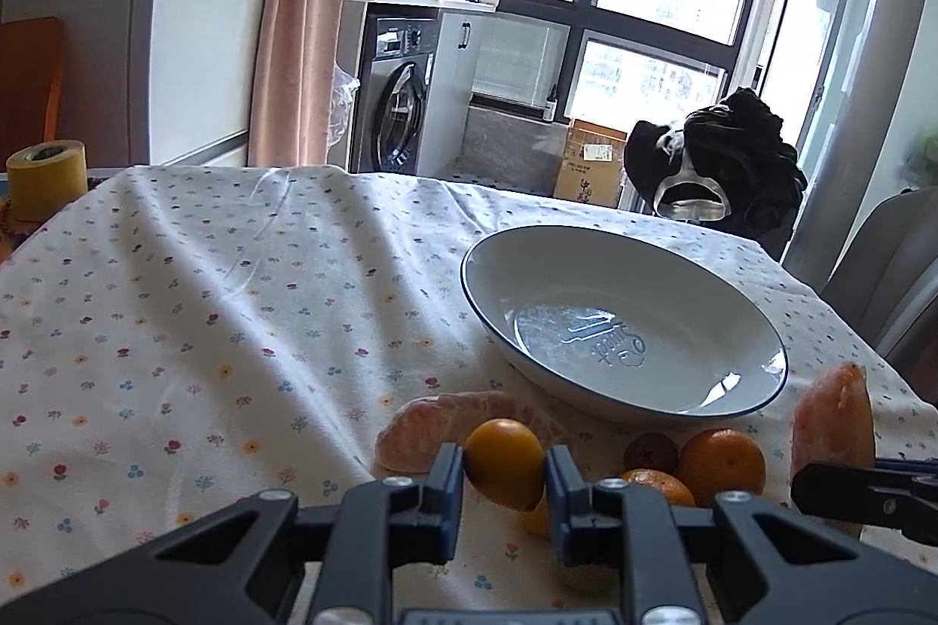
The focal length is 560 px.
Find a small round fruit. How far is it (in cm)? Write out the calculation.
Pixel: (503, 453)
Edges: (504, 419), (504, 505)
Apparent size = 505 − 419 = 86 px
True size ≈ 2.3 cm
Depth = focal length × true size ÷ apparent size = 560 × 2.3 ÷ 86 = 15.0 cm
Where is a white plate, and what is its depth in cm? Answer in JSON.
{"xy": [616, 324], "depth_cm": 37.1}
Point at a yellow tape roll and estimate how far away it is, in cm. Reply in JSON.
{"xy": [47, 175], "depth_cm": 33.8}
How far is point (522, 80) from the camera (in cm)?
275.9
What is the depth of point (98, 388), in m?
0.22
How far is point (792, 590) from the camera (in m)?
0.06
